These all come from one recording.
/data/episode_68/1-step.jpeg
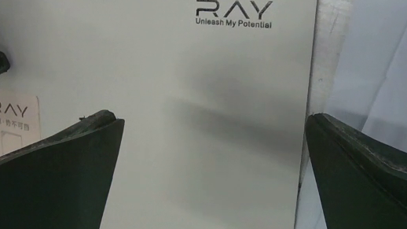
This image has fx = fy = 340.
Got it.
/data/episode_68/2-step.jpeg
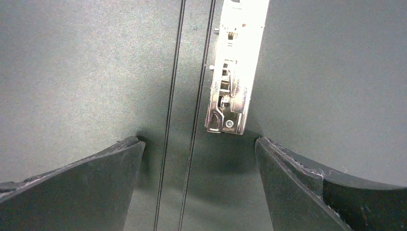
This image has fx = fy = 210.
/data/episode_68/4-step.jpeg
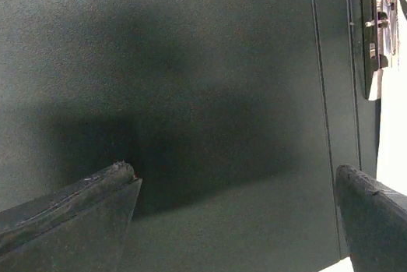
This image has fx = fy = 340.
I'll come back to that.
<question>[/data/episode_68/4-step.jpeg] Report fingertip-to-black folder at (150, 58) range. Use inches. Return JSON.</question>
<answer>{"value_in": 2.3}</answer>
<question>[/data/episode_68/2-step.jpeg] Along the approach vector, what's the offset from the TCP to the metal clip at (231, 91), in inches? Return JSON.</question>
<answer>{"value_in": 0.9}</answer>
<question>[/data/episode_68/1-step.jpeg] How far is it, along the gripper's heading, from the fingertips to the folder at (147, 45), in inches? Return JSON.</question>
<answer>{"value_in": 2.6}</answer>
